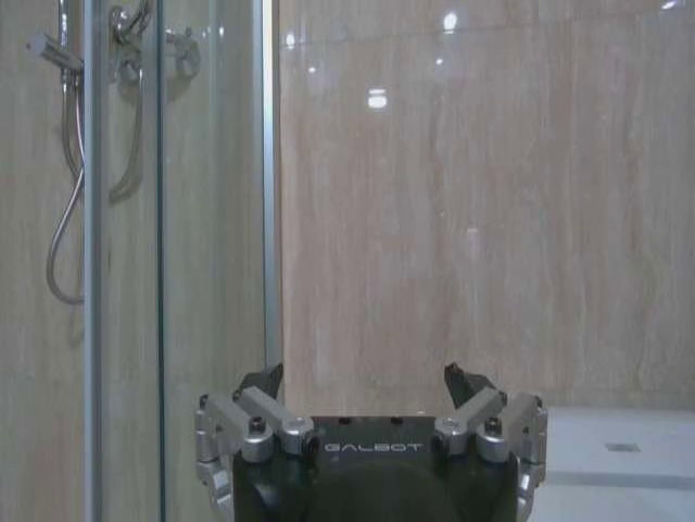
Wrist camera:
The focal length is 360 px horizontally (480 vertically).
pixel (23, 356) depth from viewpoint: 0.77m
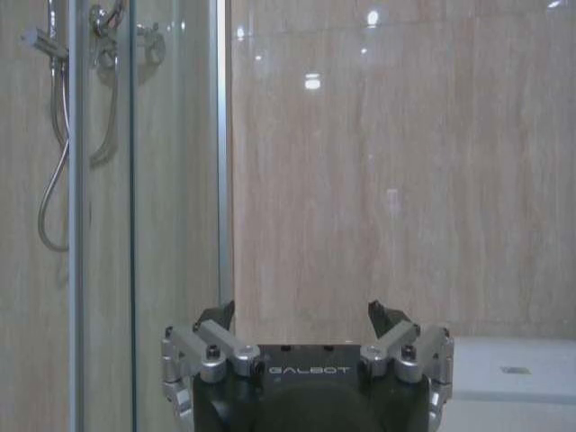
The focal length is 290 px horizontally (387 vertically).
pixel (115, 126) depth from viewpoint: 0.40m
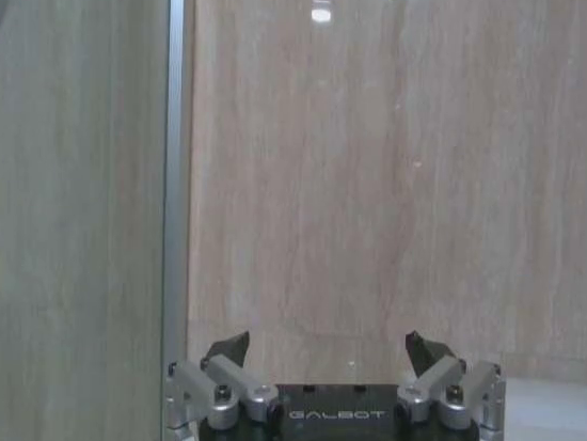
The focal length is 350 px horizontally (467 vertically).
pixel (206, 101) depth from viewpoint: 0.60m
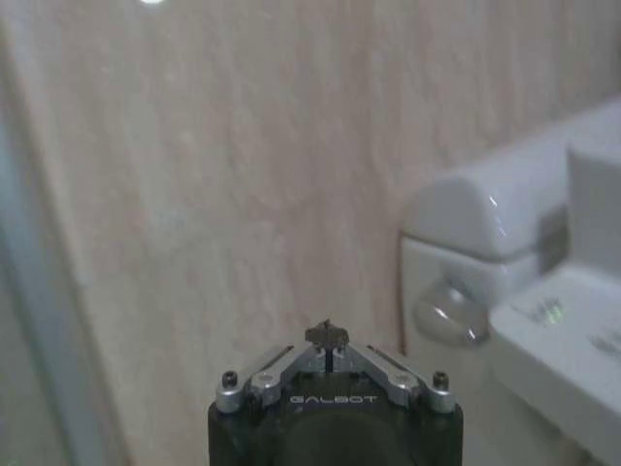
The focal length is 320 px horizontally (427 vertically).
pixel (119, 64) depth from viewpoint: 0.29m
